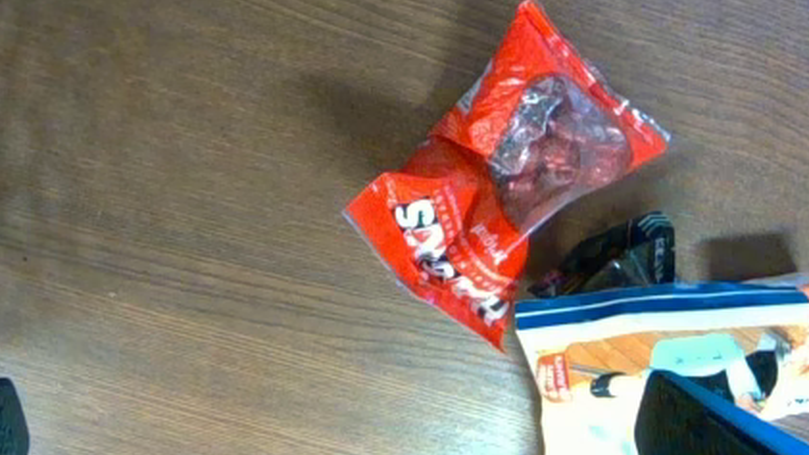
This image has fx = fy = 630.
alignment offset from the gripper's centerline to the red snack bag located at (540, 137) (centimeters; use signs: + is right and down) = (10.1, 4.0)
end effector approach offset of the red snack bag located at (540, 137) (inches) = 8.6
